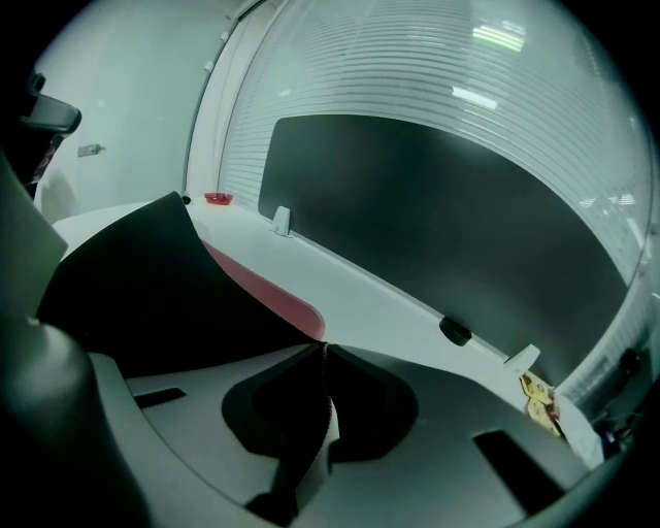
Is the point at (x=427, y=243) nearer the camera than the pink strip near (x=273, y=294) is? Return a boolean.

False

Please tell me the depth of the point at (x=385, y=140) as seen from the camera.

About 179mm from the camera.

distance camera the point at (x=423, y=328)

It's 189mm away.

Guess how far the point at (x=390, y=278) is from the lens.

238mm from the camera.

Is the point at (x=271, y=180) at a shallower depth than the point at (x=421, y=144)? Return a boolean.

False

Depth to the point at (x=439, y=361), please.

Roughly 143mm from the viewpoint.

